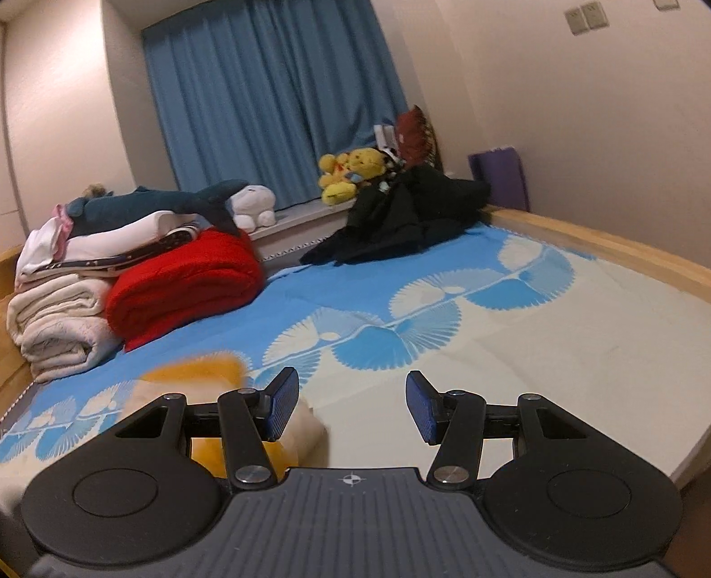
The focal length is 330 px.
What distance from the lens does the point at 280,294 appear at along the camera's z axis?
1.057 meters

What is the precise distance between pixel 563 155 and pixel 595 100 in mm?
294

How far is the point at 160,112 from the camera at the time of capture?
1.857 m

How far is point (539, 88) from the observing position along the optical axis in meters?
0.962

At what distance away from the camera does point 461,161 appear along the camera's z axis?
1557mm

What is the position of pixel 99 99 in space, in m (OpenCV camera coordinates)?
(-1.345, -1.014, 1.177)

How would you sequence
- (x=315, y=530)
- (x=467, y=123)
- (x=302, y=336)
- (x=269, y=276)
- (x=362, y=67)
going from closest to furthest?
(x=315, y=530) < (x=302, y=336) < (x=269, y=276) < (x=467, y=123) < (x=362, y=67)

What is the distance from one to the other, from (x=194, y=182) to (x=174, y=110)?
0.572m

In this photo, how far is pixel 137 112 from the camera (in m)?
1.482

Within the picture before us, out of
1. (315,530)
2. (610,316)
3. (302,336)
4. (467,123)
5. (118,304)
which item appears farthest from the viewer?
(467,123)

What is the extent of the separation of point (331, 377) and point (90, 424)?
0.663m

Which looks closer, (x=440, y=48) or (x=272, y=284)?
(x=272, y=284)

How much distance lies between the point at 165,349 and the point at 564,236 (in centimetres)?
116.2

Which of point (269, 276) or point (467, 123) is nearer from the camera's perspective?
point (269, 276)

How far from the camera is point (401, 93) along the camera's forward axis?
2.070 m

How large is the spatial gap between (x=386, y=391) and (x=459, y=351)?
134mm

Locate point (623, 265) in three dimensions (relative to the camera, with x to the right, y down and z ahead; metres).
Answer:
(0.549, -0.051, 0.529)

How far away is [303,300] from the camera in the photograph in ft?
3.086

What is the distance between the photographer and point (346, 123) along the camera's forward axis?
2152 millimetres

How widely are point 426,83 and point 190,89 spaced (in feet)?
5.267

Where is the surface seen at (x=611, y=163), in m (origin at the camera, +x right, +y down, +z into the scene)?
(0.815, -0.406, 0.790)

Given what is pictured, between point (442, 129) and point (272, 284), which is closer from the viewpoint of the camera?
point (272, 284)

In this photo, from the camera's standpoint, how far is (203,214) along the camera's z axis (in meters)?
1.178
